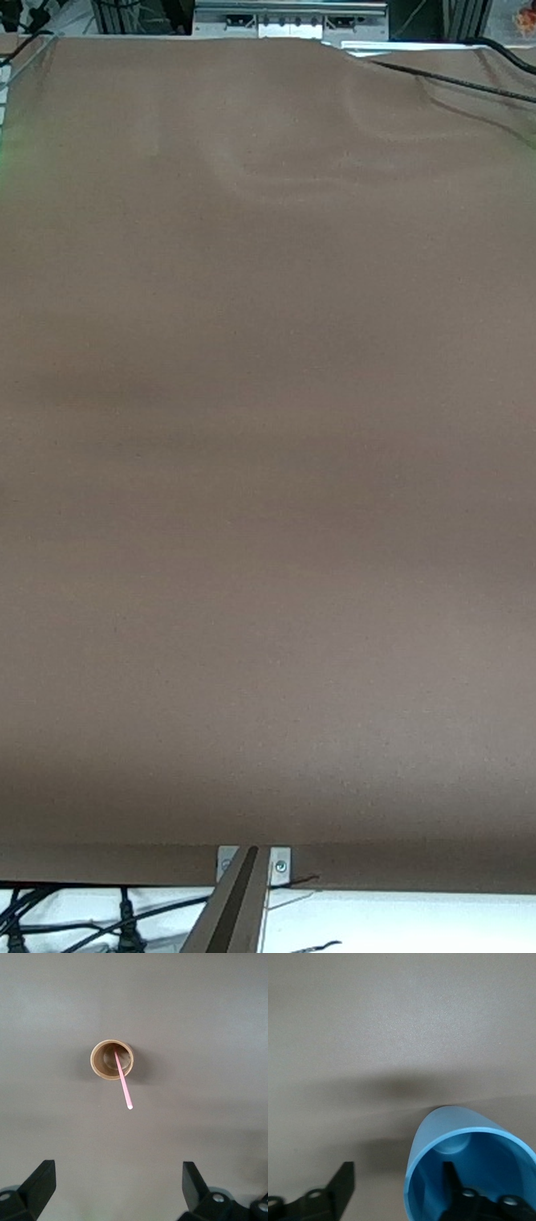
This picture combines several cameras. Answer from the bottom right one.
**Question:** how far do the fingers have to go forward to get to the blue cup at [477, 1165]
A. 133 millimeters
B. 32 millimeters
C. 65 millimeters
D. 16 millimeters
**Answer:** B

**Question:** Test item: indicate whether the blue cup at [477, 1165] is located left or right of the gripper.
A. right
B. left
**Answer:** A

